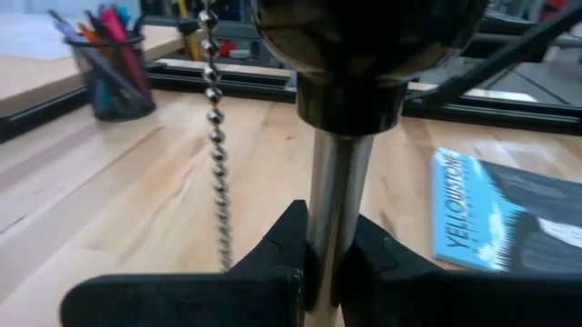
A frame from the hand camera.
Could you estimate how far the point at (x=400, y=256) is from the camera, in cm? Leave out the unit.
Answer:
6.5
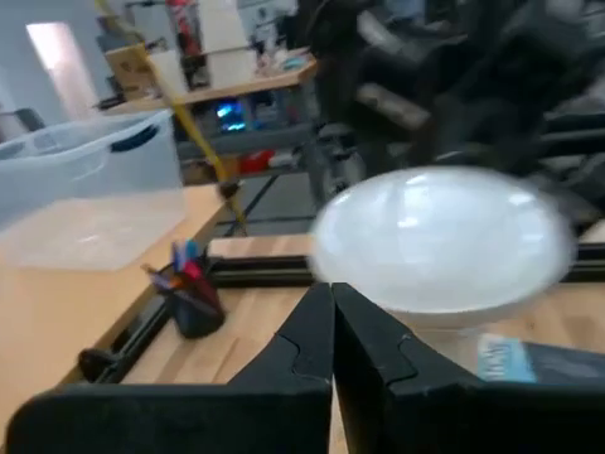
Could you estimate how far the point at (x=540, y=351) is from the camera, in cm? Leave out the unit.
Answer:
45.5
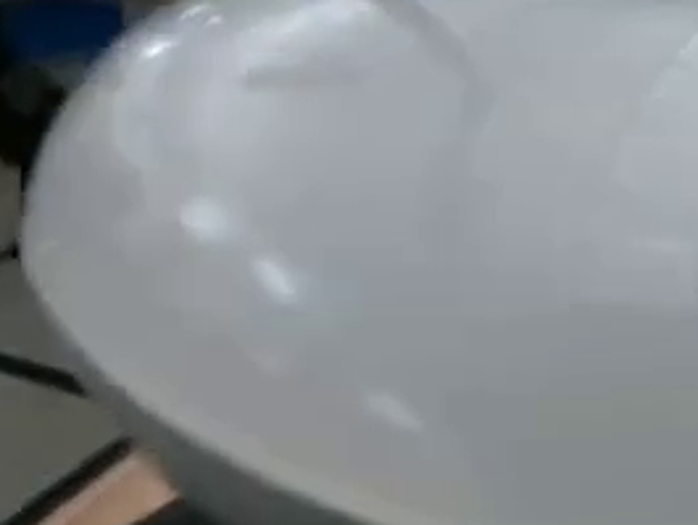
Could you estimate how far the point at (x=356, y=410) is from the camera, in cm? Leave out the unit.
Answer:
5.4
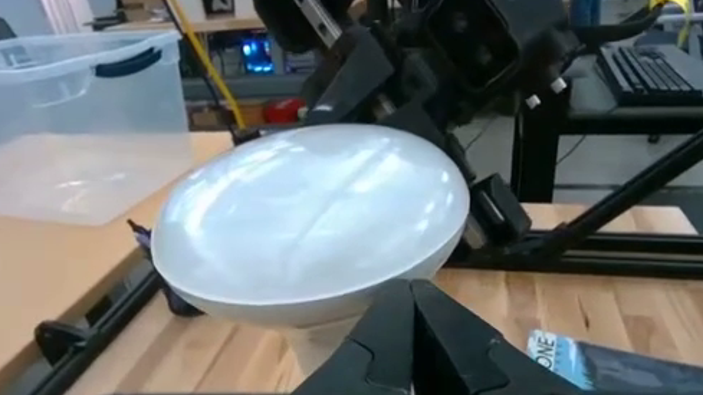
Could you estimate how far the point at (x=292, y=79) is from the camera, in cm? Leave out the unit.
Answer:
205.0
